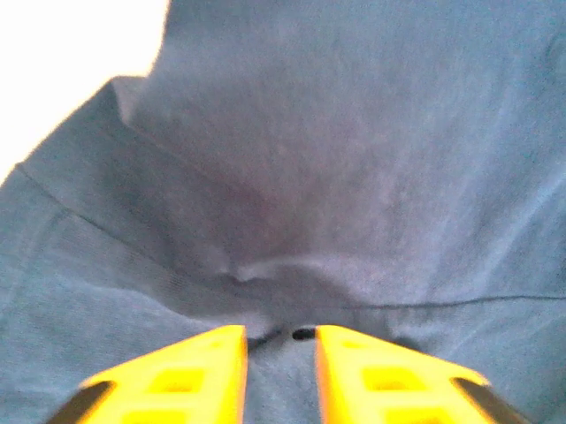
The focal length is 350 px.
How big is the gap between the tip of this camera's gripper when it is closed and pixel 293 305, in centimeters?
3.1

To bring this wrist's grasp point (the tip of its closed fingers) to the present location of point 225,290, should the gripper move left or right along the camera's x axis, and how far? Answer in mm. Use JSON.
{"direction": "left", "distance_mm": 19}

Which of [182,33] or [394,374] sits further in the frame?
[182,33]

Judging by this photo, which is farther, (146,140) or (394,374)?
(146,140)

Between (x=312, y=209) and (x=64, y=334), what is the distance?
0.09 m

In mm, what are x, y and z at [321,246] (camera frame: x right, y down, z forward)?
(15, 11, 120)

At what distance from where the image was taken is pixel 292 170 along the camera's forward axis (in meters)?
0.11

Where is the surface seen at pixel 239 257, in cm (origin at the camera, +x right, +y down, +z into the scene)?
(-1.3, 1.5, 11.7)

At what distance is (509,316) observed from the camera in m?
0.14

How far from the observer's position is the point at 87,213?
0.351 ft

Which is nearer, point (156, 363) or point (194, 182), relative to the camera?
point (156, 363)

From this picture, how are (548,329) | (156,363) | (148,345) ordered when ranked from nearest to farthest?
(156,363) → (148,345) → (548,329)

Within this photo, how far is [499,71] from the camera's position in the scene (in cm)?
11.5

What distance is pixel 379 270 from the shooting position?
126 mm

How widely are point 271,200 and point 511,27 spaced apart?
0.10 m

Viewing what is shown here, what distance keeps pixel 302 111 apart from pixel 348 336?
6.7 centimetres

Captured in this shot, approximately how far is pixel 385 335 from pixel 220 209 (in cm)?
7.9

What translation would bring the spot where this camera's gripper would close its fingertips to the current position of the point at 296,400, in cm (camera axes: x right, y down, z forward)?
(0.6, 3.5, 3.5)

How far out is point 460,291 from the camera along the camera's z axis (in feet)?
0.43

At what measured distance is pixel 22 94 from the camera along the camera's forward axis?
0.10 m

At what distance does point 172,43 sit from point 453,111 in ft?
0.30

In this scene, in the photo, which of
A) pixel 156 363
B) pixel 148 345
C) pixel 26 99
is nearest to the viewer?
pixel 156 363

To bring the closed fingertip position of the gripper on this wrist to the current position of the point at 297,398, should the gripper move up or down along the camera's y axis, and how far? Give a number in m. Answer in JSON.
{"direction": "down", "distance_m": 0.034}

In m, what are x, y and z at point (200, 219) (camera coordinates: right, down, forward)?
(-0.025, 0.002, 0.112)

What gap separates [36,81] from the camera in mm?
97

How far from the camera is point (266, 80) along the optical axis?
0.10 meters

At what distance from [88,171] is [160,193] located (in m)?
0.02
